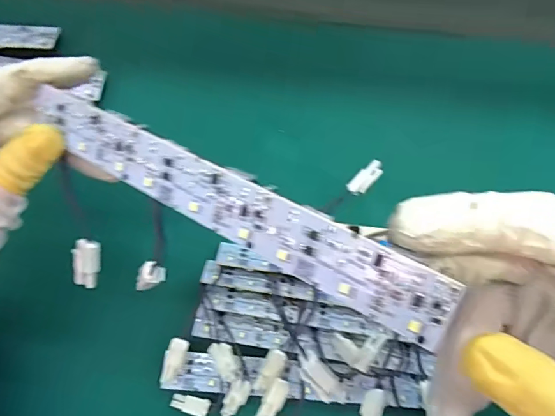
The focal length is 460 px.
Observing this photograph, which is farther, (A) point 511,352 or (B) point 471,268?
(B) point 471,268

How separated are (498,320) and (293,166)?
14.88 inches

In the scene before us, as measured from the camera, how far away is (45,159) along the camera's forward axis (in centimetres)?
20.5

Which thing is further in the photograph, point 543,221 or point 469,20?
point 469,20

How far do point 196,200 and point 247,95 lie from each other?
1.154 ft

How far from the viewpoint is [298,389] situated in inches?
12.17

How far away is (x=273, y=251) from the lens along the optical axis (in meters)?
0.16

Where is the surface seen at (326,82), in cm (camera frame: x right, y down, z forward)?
(5.7, -14.6, 53.9)

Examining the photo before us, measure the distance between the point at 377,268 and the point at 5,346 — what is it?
0.25 m

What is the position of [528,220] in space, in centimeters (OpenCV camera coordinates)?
(7.1, 0.4, 13.1)

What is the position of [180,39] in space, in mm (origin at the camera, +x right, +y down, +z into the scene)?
(-93, -162, 447)

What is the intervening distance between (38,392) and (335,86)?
0.42 m

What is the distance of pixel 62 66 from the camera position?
8.10 inches

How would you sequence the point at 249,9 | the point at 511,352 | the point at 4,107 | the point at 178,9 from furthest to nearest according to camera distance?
the point at 249,9 → the point at 178,9 → the point at 4,107 → the point at 511,352

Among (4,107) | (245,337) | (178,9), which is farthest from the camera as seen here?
(178,9)

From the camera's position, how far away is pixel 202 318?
312 mm

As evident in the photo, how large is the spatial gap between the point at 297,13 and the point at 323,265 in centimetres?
43.9

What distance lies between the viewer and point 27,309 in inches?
10.96

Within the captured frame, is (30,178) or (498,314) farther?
(30,178)

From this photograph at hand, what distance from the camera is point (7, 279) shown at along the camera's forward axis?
26.3 cm

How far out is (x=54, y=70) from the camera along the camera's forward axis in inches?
8.03

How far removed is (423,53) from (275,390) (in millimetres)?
431

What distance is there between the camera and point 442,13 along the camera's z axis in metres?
0.53
